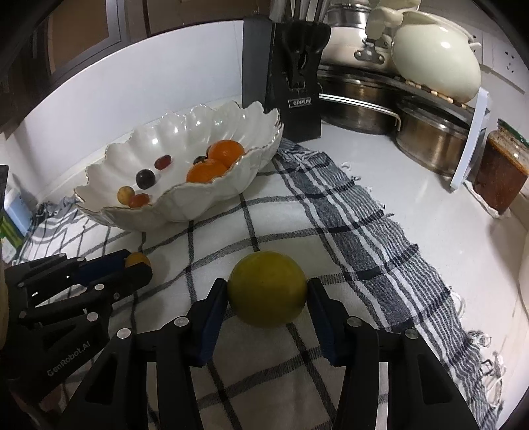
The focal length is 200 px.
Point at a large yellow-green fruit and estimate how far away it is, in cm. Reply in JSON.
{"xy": [268, 293], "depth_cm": 10.0}
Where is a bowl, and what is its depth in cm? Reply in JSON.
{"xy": [185, 129], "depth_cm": 31.1}
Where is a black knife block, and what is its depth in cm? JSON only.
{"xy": [288, 76], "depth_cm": 23.5}
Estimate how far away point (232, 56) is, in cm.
31.0
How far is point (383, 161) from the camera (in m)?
0.27
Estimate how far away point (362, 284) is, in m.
0.14
